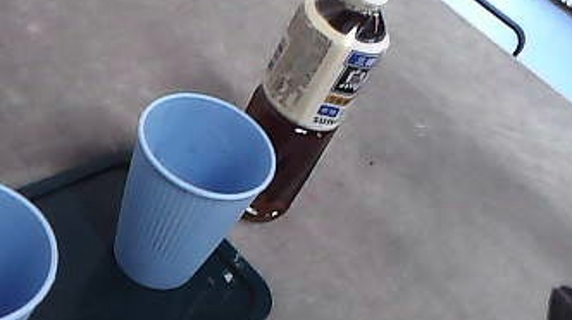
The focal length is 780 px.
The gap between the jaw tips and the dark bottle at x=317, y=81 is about 15.6in.
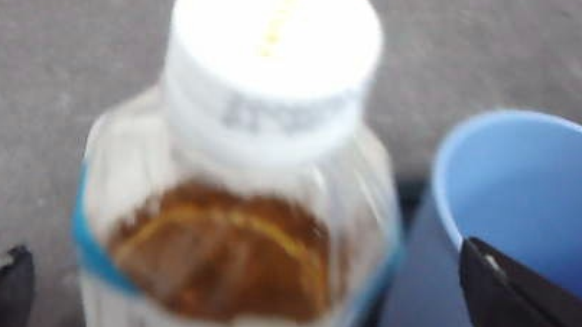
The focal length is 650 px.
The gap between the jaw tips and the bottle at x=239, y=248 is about 0.3in.
